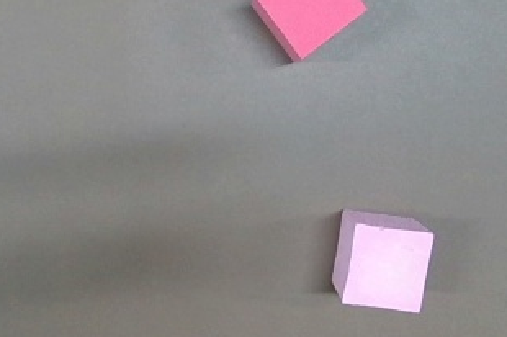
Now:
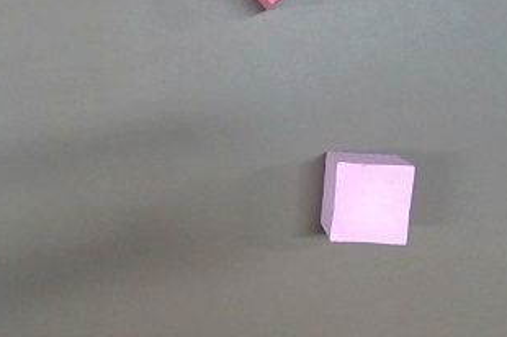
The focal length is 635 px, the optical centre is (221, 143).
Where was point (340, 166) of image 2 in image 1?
[358, 227]
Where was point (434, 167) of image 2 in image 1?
[452, 235]
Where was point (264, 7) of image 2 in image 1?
[291, 59]
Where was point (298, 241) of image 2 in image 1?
[309, 298]
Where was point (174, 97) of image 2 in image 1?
[193, 142]
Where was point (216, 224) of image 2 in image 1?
[225, 274]
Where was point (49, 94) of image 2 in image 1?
[67, 128]
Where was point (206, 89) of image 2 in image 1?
[227, 136]
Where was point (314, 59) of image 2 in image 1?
[338, 115]
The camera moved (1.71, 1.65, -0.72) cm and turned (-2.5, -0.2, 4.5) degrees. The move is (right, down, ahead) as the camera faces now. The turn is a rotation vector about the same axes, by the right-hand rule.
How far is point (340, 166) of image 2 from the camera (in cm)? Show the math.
Same point in image 1: (358, 227)
Lens distortion: small
Without the rotation = (358, 227) rotated by (2.5, 0.2, -4.5) degrees = (365, 188)
Parallax in x = 365 - 340 = 25 px
Pixels from centre = 365 - 221 = 144 px
Depth = (focal length * move right - pixels from centre * move ahead) / parallax = (635 * 1.71 - 144 * (-0.72)) / 25 = (1085.85 - (-103.68)) / 25 = 1189.53 / 25 = 47.6 cm
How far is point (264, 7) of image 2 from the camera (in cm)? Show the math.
Same point in image 1: (291, 59)
Lens distortion: small
Without the rotation = (291, 59) rotated by (2.5, 0.2, -4.5) degrees = (286, 25)
Parallax in x = 286 - 264 = 22 px
Pixels from centre = 286 - 221 = 65 px
Depth = (focal length * move right - pixels from centre * move ahead) / parallax = (635 * 1.71 - 65 * (-0.72)) / 22 = (1085.85 - (-46.8)) / 22 = 1132.65 / 22 = 51.5 cm
